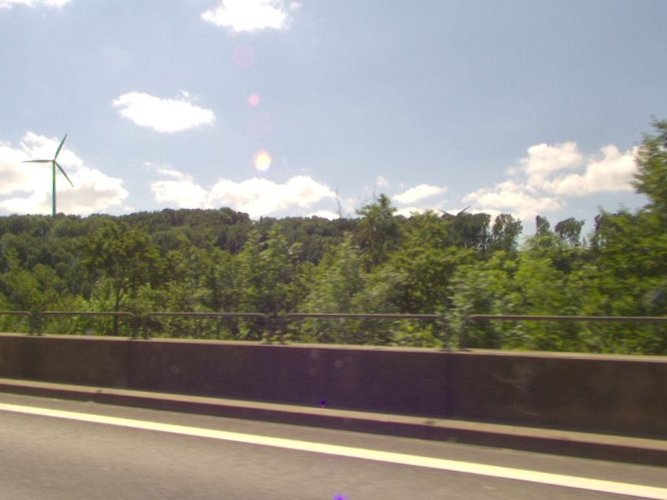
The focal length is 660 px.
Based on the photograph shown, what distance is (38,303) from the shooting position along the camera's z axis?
90.8 ft

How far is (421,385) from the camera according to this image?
25.0ft

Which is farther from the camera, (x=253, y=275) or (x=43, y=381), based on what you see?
(x=253, y=275)

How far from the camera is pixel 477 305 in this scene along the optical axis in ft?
43.1

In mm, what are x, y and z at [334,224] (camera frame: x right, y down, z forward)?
(6, -755, 20356)

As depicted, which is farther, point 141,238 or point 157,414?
point 141,238

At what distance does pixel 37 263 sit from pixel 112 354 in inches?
817

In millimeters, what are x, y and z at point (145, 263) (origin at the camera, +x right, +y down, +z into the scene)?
(-6101, 431, 20961)

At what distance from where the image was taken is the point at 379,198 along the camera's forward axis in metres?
21.3

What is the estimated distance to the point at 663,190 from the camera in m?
12.2

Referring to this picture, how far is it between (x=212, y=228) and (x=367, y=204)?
19.4 feet

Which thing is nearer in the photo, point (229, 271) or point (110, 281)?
point (229, 271)

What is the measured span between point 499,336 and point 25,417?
9.03 metres

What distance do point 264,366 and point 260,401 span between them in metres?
0.44

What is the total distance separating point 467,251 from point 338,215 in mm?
4145

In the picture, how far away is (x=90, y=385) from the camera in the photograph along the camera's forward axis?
391 inches

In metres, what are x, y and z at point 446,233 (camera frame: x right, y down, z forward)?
(3.45, -0.47, 20.64)

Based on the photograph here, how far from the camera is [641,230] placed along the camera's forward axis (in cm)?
1386

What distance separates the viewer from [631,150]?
13.8 meters

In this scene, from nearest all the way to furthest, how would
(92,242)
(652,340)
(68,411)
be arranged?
1. (68,411)
2. (652,340)
3. (92,242)

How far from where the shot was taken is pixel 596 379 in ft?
22.2

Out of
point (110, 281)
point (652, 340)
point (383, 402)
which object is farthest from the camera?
point (110, 281)

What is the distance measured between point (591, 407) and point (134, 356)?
20.8 ft
